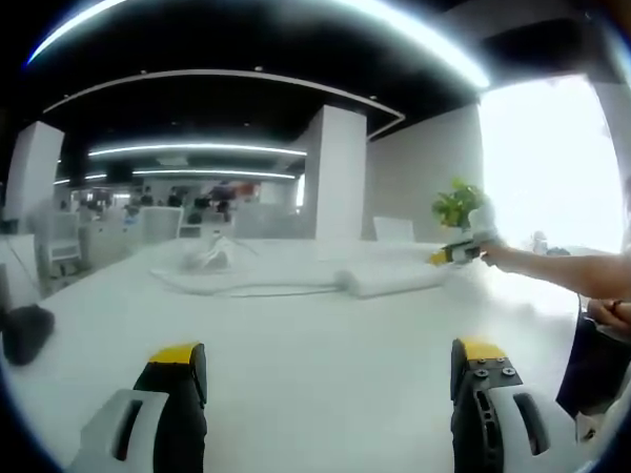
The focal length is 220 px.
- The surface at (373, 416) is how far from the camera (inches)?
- Roughly 3.6 inches.
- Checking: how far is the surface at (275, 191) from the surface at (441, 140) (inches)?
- Roughly 115.0 inches.
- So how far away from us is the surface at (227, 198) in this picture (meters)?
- Roughly 3.653 meters.
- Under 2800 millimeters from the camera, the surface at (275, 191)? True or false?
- False.
